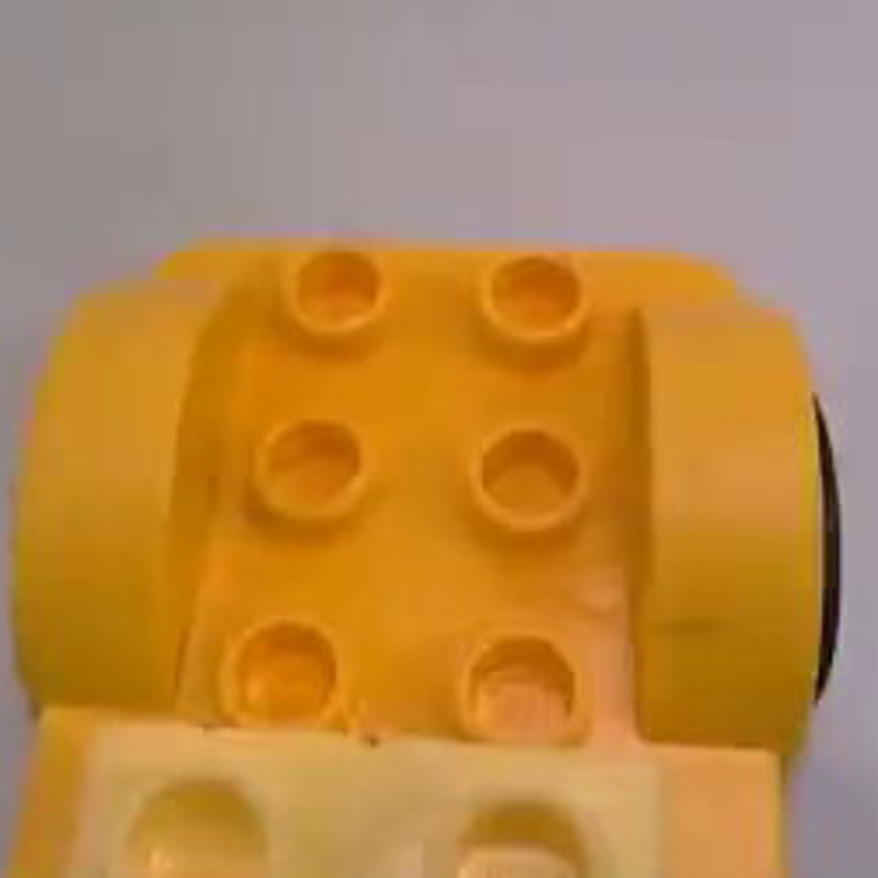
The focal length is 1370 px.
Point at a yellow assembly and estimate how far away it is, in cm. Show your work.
Pixel: (425, 582)
Endpoints: (19, 666), (827, 666)
Size in the image = 827 − 19 = 808 px
Real size ≈ 5.5 cm
Distance = focal length × real size ÷ size in the image = 1370 × 5.5 ÷ 808 = 9.3 cm
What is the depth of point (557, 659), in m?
0.093
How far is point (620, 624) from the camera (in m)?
0.096
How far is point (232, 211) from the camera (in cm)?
14.9
